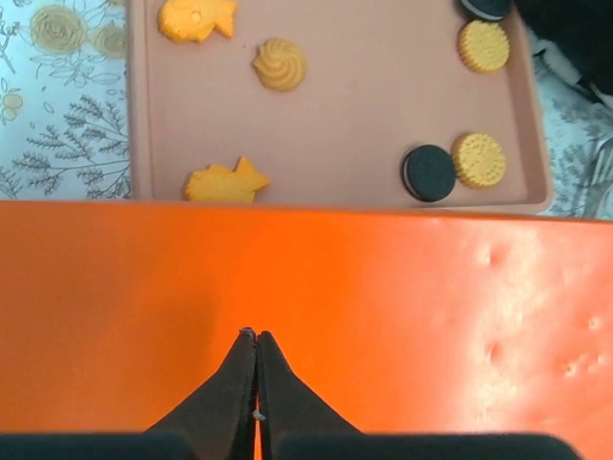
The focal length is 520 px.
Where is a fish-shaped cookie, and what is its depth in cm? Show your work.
Position in the image: (195, 13)
Edges: (157, 16), (233, 12)
Size in the image = sqrt((233 - 157)^2 + (16 - 12)^2) = 76 px
Physical size ≈ 5.7 cm
Depth = focal length * physical size / size in the image = 520 * 5.7 / 76 = 39.0 cm
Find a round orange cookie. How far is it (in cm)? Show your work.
Position in the image: (480, 163)
Edges: (472, 134), (487, 188)
Size in the image = sqrt((487 - 472)^2 + (188 - 134)^2) = 56 px
Physical size ≈ 4.8 cm
Depth = focal length * physical size / size in the image = 520 * 4.8 / 56 = 44.6 cm
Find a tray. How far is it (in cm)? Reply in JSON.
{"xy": [388, 94], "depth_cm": 42.6}
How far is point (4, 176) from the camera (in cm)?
35.8
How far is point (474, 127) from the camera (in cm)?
44.4
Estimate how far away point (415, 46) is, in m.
0.438
